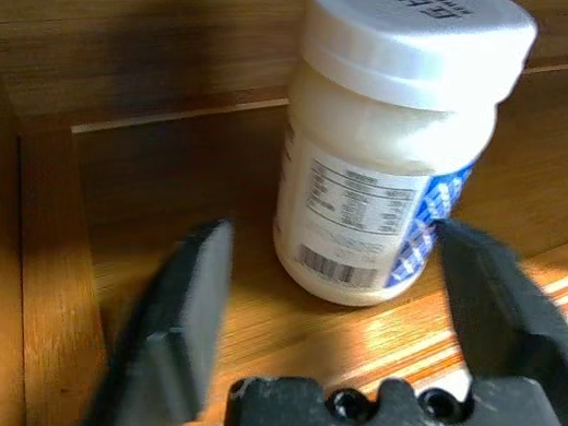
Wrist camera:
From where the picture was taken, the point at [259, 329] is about 6 inches away.
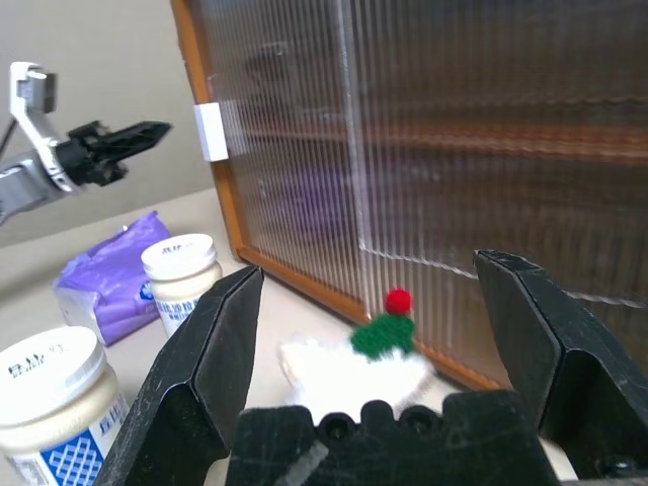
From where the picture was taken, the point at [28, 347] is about 8 inches away.
